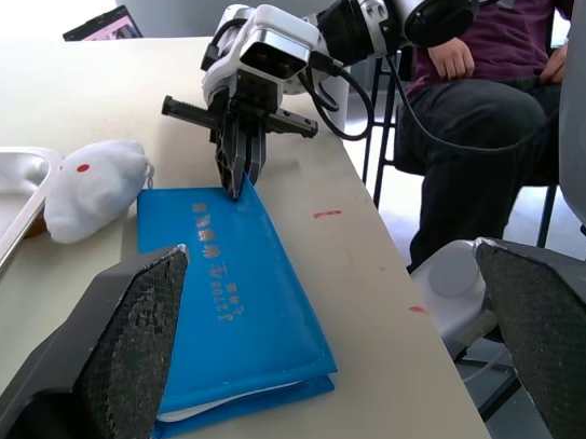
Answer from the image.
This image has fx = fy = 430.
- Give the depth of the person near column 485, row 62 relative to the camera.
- 985 mm
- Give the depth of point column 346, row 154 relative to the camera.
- 375 mm
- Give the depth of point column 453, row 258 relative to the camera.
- 455 mm
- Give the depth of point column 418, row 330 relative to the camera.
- 221 mm
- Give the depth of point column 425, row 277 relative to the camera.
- 476 mm
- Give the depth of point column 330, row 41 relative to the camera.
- 363 mm
